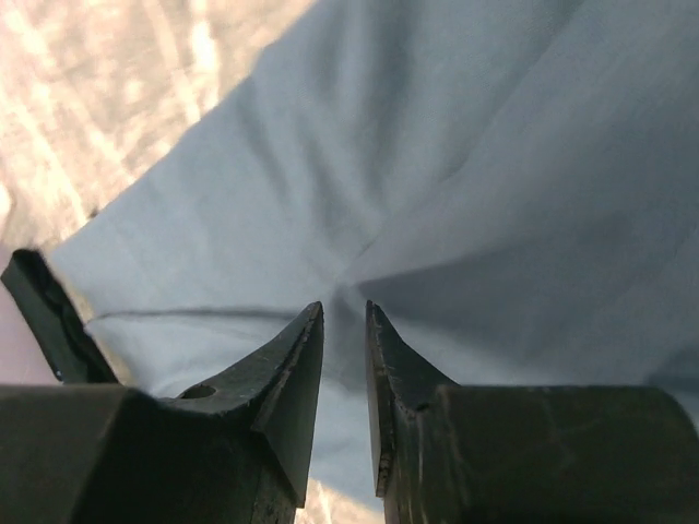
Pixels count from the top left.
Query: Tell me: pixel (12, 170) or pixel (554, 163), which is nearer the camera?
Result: pixel (554, 163)
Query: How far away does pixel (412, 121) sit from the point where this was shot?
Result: 13.4 cm
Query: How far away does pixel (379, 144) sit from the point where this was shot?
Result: 14.5 cm
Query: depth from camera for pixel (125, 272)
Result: 35.2 cm
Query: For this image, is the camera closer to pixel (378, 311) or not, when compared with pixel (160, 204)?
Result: yep
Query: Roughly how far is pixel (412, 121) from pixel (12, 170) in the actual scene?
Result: 51.6 cm
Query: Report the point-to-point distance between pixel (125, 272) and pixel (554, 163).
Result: 34.4 cm
